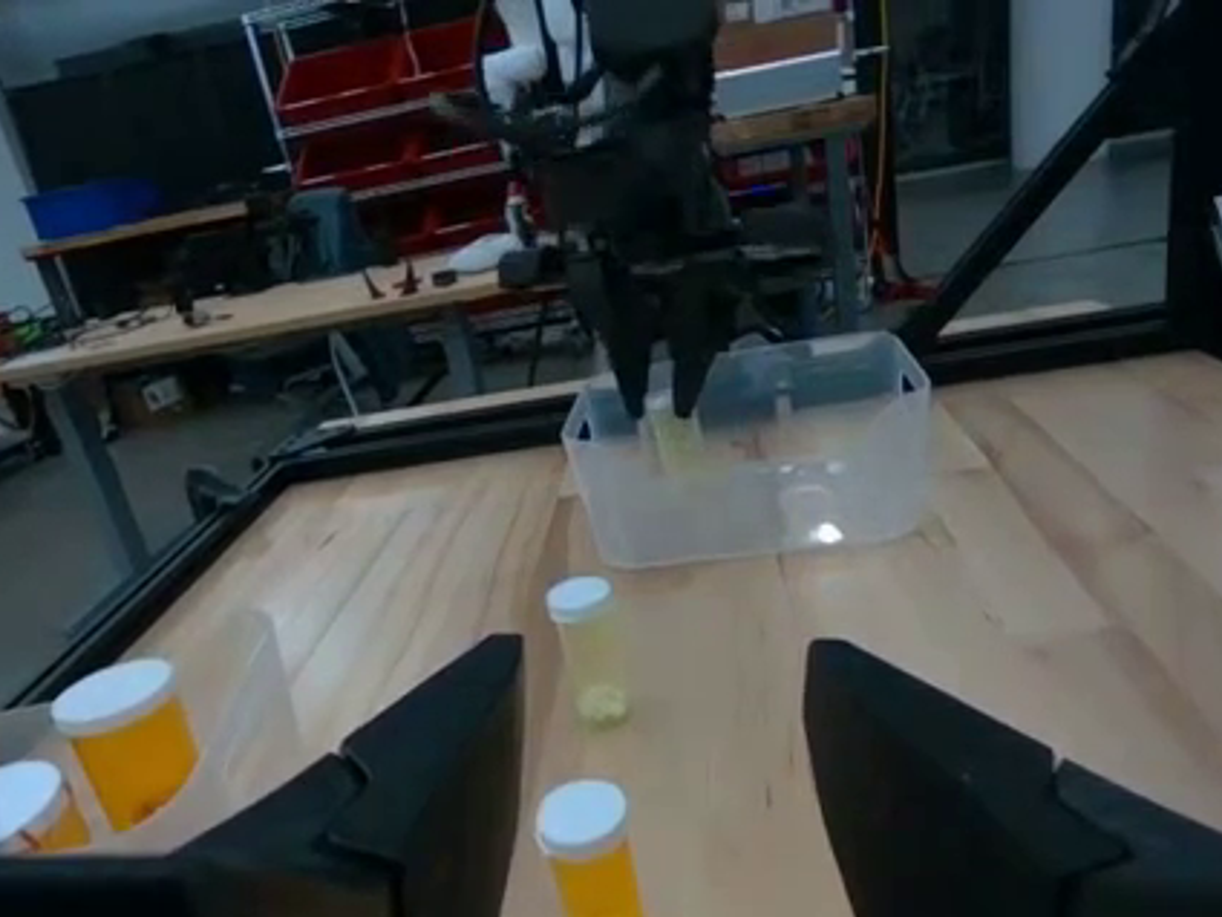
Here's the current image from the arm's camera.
Range to the white cap at <580, 826> in cm? Round it. Answer in a sentence.
Answer:
I'd say 26cm.
